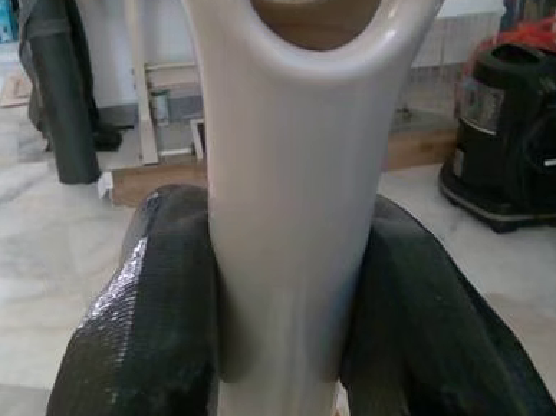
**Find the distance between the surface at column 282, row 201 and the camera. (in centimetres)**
6.5

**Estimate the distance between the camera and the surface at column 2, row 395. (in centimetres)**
105.9

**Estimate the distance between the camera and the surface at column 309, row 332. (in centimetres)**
7.9

